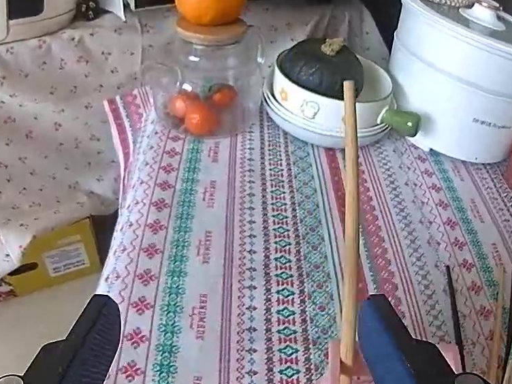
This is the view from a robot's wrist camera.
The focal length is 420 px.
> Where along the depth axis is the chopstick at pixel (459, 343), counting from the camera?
31.1 centimetres.
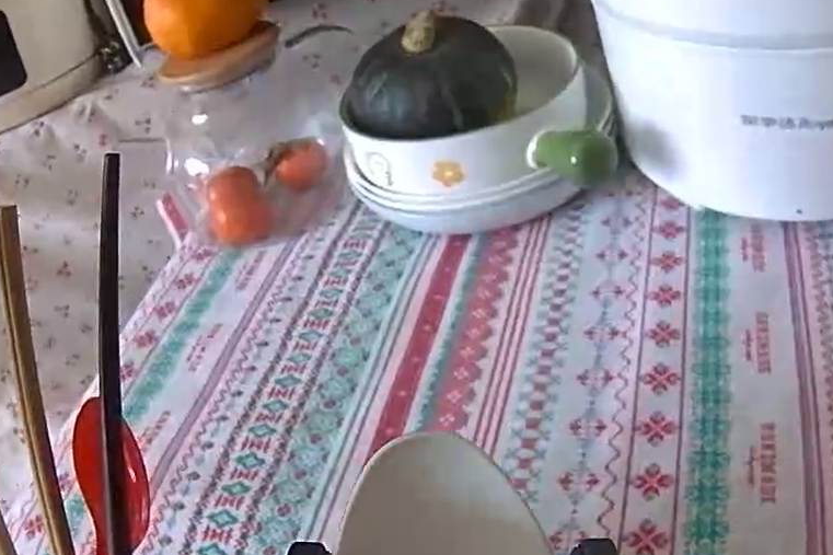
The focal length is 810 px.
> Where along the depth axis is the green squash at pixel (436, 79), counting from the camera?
45.0 centimetres.
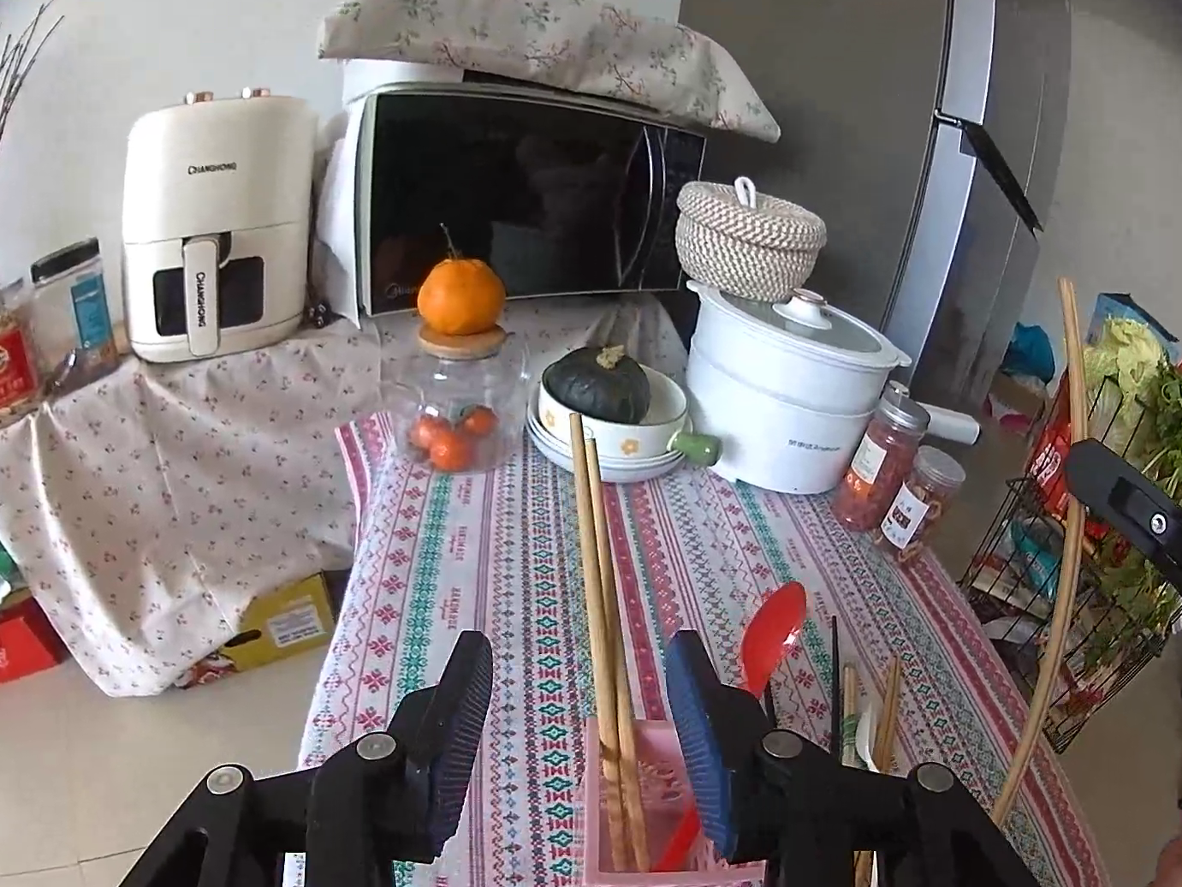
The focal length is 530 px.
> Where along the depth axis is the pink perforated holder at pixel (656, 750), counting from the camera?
22.2 centimetres.
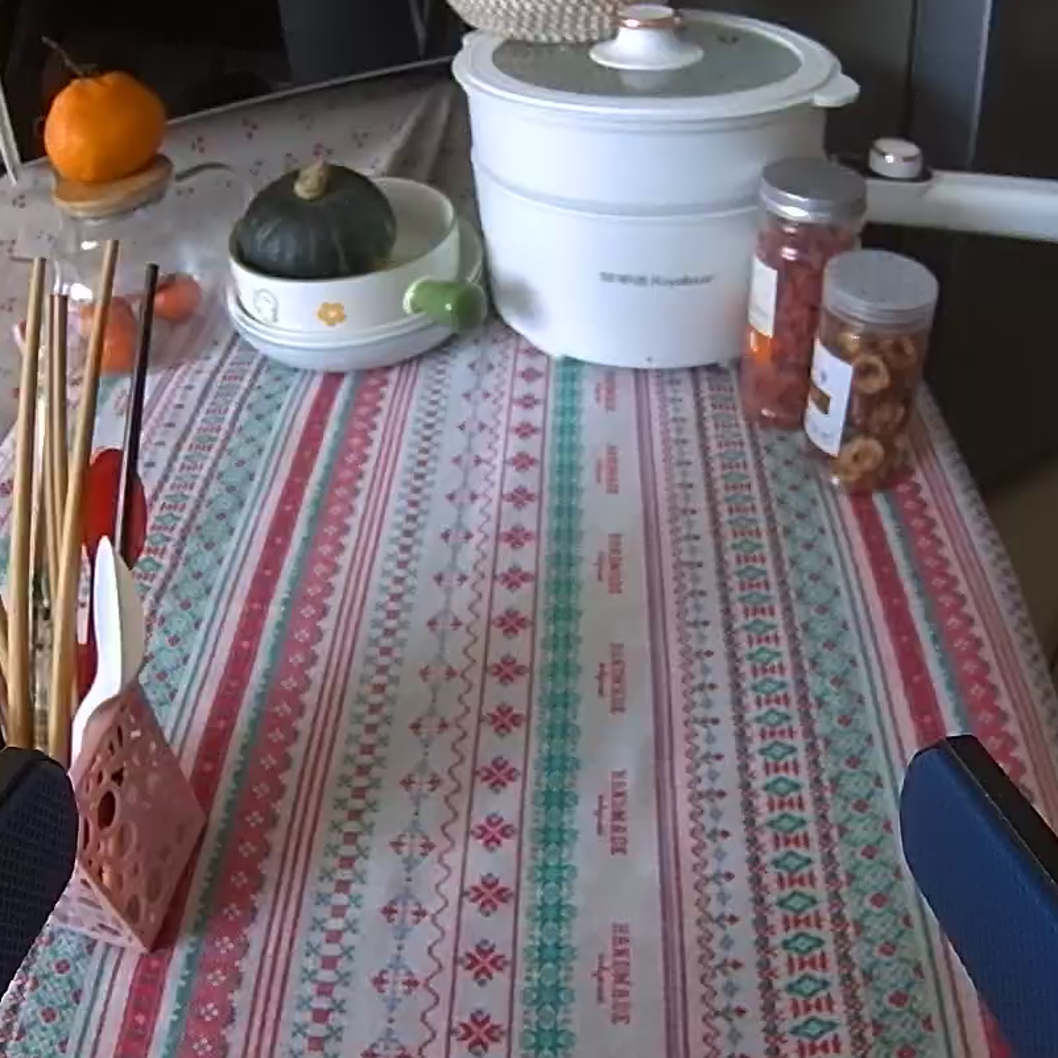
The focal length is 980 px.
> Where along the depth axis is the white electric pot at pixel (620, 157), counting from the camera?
50.6 centimetres.
